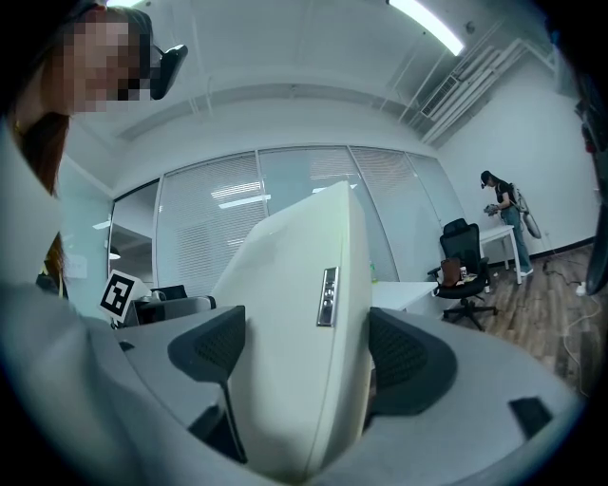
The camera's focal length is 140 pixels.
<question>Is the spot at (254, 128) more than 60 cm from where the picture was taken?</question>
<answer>yep</answer>
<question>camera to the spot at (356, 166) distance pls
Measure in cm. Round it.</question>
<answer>150 cm or so.</answer>
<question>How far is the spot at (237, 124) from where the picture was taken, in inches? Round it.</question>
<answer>It's about 55 in away.</answer>
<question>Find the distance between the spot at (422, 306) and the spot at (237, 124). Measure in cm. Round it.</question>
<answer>Around 303 cm, point to point.</answer>
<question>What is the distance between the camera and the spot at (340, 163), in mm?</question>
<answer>The depth is 1481 mm.</answer>
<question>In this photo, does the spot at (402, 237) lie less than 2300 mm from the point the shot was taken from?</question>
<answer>yep</answer>
